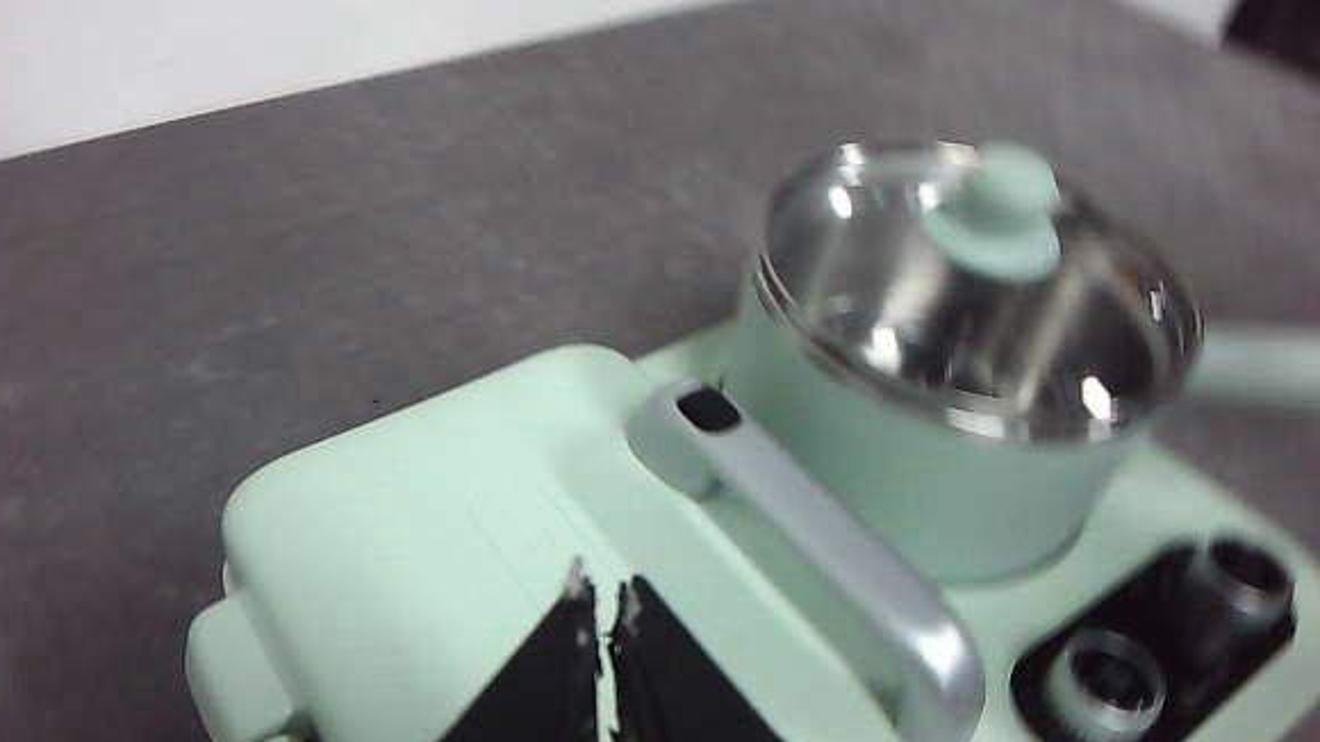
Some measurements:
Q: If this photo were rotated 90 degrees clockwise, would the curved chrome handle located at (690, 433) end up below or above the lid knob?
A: above
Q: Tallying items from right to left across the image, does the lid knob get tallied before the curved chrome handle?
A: yes
